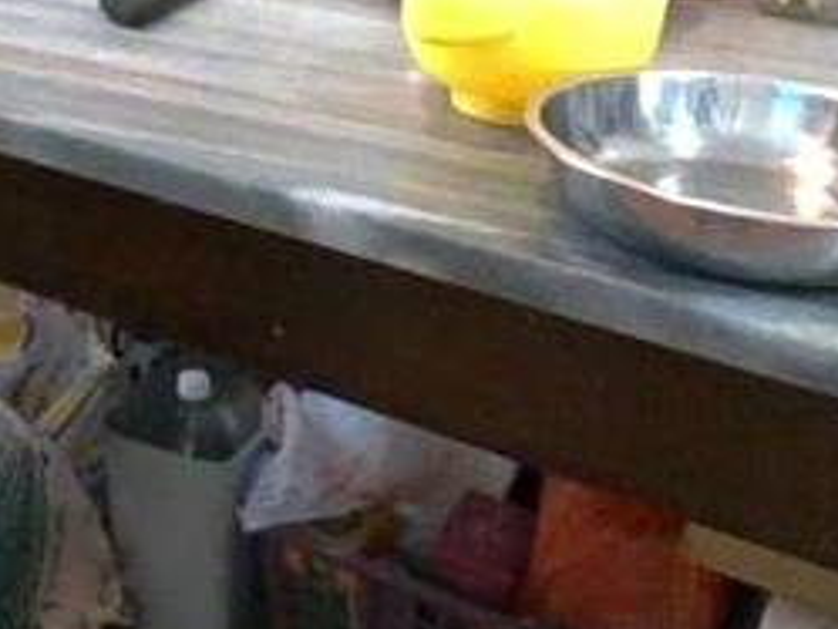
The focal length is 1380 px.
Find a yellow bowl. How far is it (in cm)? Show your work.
Position in the image: (506, 15)
Endpoints: (405, 31), (661, 31)
Size in pixels = 661 - 405 = 256 px
Real size ≈ 9.9 cm
Distance from the camera = focal length × real size / size in pixels = 1380 × 9.9 / 256 = 53.4 cm
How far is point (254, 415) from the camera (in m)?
1.18
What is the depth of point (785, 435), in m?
0.44
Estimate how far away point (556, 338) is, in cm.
46.0
